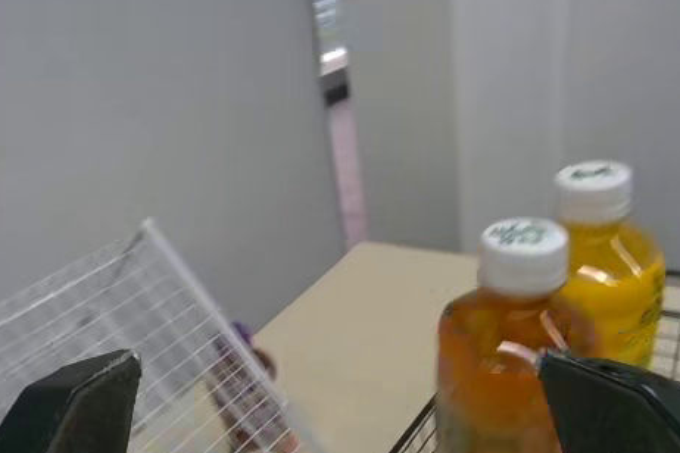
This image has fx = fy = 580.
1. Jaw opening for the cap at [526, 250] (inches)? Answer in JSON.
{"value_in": 1.2}
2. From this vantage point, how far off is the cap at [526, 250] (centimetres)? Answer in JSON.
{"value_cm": 19.8}
